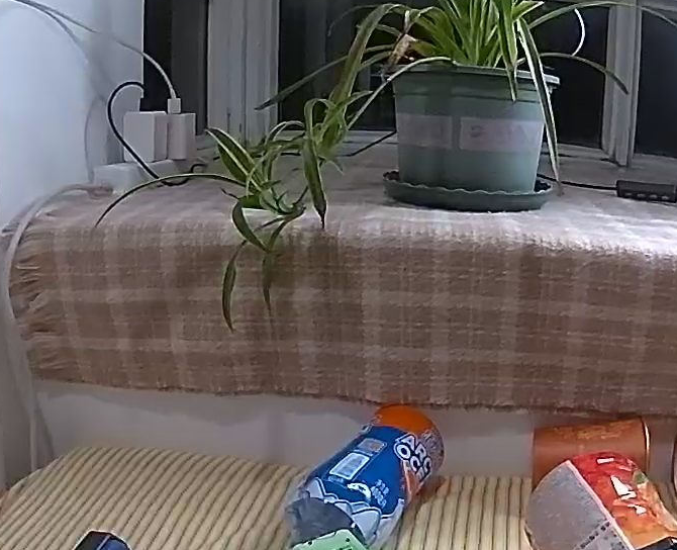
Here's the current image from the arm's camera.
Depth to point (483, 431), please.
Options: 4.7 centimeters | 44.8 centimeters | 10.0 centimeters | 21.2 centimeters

44.8 centimeters

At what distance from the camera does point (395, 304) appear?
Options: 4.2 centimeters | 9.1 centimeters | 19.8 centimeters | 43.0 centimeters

43.0 centimeters

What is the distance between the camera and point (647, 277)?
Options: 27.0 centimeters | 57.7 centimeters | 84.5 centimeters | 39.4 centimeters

39.4 centimeters

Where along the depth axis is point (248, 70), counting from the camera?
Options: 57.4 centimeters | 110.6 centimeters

110.6 centimeters

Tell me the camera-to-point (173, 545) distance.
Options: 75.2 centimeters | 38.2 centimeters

38.2 centimeters

